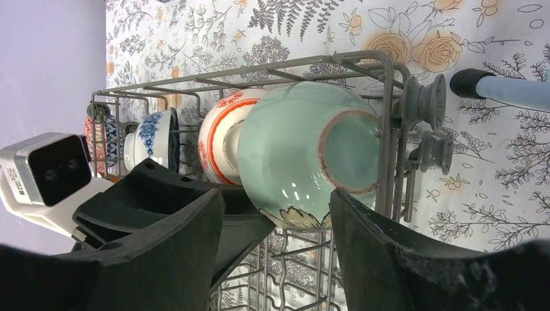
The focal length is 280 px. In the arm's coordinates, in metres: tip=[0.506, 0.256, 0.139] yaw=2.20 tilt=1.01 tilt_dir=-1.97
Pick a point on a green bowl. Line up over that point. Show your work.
Green bowl: pixel (308, 149)
Going straight down, the gripper lands at: (310, 185)
Gap right in the picture ≈ 0.000 m
Gap up in the picture ≈ 0.022 m
Picture right, in the arm's axes = (cos(yaw), sin(yaw)) = (cos(2.20), sin(2.20)) = (-0.589, 0.808)
Picture up, in the arm's axes = (-sin(yaw), cos(yaw)) = (-0.808, -0.589)
Move = gap right · picture right + gap up · picture up = 0.000 · (-0.589, 0.808) + 0.022 · (-0.808, -0.589) = (-0.018, -0.013) m
New position = tip + move = (0.506, 0.256) + (-0.018, -0.013) = (0.488, 0.243) m
Distance to move = √((-0.018)² + (-0.013)²) = 0.022 m
Already lined up (within 0.02 m)? 0.022 ≥ 0.02, so no
